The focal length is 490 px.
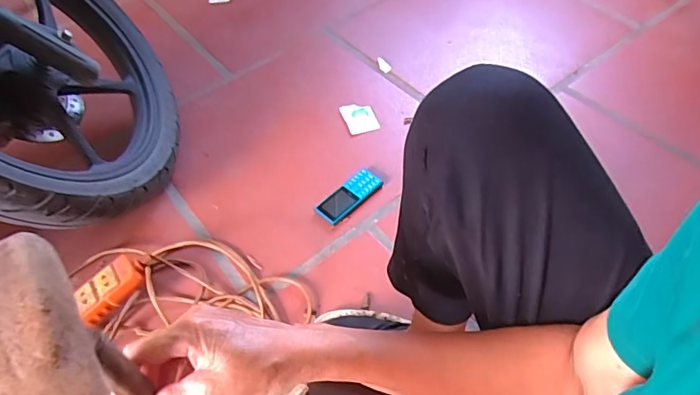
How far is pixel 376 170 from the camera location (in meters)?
0.916

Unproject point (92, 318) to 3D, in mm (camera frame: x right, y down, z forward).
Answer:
(-376, 176, 720)

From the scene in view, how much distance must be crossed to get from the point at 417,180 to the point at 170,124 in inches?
27.10

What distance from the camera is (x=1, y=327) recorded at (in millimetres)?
252

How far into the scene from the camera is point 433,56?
44.96 inches

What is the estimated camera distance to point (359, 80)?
42.32 inches

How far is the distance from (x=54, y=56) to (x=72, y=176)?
17.4 cm

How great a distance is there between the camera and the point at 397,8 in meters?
1.251

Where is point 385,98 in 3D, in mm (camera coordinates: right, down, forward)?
(73, -207, 1031)

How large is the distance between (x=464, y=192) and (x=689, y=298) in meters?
0.152

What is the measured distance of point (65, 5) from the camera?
34.55 inches

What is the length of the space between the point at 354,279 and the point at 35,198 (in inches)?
18.18

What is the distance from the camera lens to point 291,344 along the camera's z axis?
350 mm

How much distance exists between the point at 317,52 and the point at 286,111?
0.192m

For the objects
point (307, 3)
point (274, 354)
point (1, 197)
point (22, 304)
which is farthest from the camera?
point (307, 3)

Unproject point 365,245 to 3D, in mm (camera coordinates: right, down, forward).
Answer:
(26, 80, 823)

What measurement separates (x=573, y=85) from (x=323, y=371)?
35.65 inches

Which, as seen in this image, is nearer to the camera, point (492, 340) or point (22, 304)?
point (22, 304)

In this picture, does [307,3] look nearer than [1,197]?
No

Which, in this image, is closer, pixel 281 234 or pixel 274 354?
pixel 274 354

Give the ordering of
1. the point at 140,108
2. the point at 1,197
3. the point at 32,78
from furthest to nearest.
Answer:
the point at 140,108 > the point at 32,78 > the point at 1,197

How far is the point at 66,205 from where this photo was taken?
0.693 metres

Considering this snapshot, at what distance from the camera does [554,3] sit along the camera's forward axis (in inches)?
47.41
